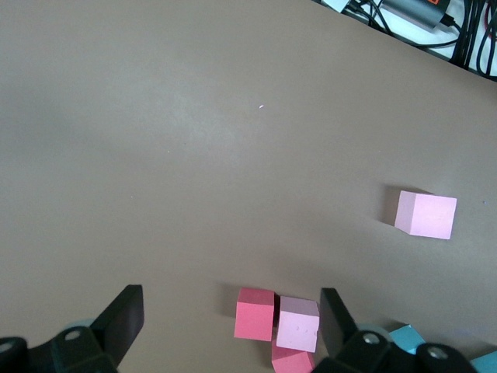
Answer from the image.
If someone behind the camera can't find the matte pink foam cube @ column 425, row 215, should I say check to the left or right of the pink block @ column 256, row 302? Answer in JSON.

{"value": "right"}

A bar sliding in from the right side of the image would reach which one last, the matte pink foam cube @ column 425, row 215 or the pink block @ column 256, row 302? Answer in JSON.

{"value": "the pink block"}

